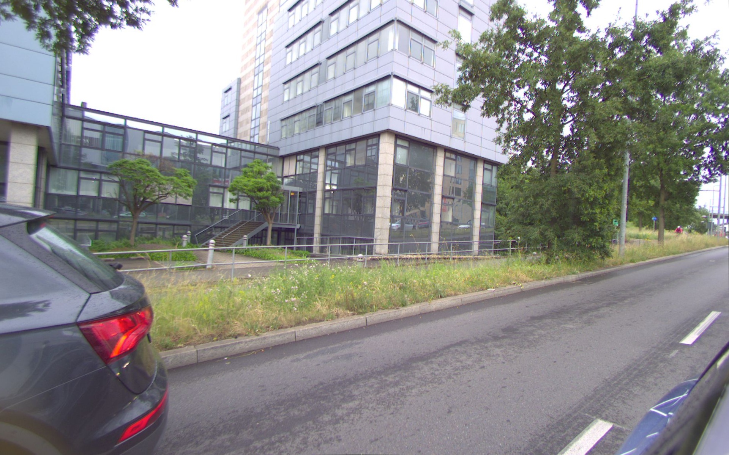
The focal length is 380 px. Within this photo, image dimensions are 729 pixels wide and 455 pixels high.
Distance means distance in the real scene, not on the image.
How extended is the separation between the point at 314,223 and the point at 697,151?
988 inches

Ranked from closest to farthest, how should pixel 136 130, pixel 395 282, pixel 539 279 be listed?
pixel 395 282, pixel 539 279, pixel 136 130

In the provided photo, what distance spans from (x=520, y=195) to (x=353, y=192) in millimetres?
15046

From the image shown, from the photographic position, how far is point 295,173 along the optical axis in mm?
33759

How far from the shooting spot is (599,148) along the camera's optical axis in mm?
12977

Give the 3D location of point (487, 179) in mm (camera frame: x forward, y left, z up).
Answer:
(31329, -10648, 3516)

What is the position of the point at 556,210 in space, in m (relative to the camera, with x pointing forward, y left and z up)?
(12.28, -6.41, 0.39)

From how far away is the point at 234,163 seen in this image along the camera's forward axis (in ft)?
127

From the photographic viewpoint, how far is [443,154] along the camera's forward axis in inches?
1078

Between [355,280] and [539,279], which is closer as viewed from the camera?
[355,280]

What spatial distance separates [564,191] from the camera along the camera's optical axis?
1234cm

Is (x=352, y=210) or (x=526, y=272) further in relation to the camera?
(x=352, y=210)

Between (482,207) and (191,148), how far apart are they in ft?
79.3

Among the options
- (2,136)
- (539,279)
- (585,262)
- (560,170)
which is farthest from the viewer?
(2,136)

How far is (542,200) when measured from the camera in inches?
485

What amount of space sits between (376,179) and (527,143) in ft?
37.5

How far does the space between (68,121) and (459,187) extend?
27989 millimetres

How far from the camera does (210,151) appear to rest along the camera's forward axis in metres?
31.6

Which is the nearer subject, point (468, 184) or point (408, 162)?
point (408, 162)

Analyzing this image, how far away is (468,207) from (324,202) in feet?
37.2

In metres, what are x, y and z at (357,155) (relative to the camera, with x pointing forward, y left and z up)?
(28.44, 0.18, 4.90)

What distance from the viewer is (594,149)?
12582 millimetres

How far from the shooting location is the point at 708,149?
68.9ft
